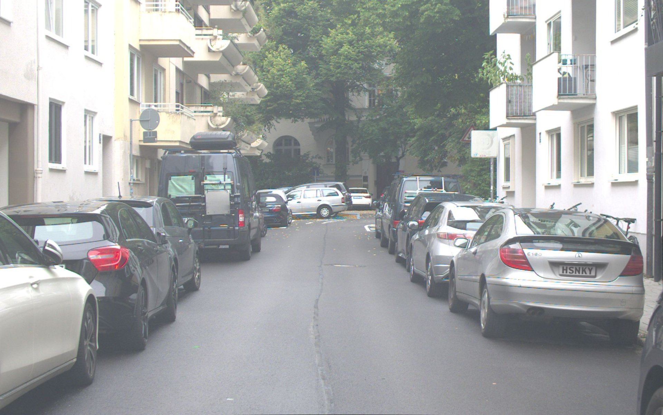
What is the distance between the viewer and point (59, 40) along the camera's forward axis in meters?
24.9

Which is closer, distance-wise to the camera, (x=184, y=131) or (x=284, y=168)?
(x=184, y=131)

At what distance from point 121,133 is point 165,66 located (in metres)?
6.51

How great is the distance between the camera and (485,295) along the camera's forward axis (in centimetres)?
1389

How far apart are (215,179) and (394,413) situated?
57.5 feet

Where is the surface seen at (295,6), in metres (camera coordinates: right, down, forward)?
(-2.03, -11.57, 70.14)

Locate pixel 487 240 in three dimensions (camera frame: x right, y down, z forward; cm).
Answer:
(197, 46, 1471)

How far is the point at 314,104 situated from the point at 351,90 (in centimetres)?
637

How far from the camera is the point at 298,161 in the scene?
255 feet

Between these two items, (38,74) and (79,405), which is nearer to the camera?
(79,405)

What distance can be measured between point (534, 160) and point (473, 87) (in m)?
13.4

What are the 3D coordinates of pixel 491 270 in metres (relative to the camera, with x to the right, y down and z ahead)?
(1.71, 0.71, 12.44)

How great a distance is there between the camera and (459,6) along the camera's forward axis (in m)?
40.9

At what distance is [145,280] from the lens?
10.8 meters

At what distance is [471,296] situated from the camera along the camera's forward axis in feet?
49.3

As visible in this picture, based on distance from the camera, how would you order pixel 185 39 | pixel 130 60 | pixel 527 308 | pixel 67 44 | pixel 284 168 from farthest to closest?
pixel 284 168
pixel 185 39
pixel 130 60
pixel 67 44
pixel 527 308

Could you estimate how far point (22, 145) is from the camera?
23.4 m

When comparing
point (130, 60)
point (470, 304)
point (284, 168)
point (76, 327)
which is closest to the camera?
point (76, 327)

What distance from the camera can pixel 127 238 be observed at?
10841 mm

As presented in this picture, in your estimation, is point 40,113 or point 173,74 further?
point 173,74

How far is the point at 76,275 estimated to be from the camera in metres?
8.95

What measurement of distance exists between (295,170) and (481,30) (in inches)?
1295

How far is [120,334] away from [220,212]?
13897 millimetres
